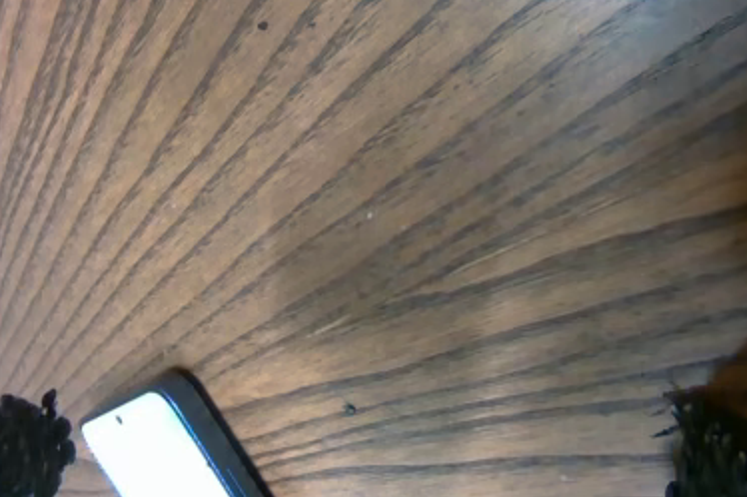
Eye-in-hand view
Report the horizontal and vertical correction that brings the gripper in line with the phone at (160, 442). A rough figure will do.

Left: 0.06 meters / down: 0.06 meters

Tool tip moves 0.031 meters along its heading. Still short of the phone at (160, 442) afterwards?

Yep

